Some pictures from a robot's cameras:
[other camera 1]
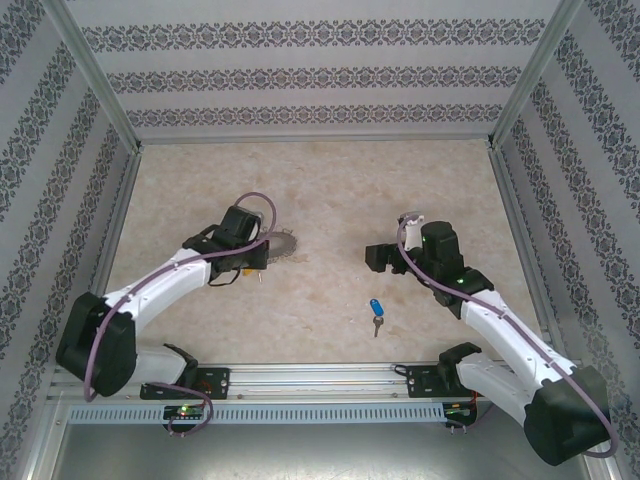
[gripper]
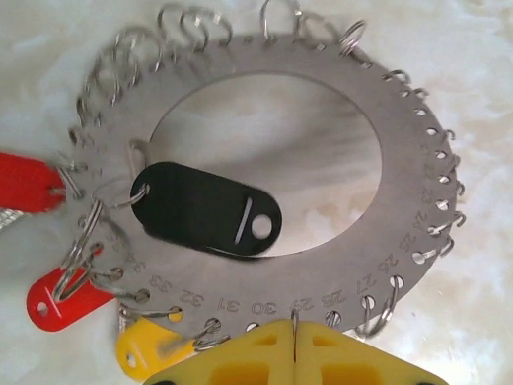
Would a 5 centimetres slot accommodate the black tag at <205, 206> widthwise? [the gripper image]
Yes
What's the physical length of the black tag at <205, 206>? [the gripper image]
5.7 centimetres
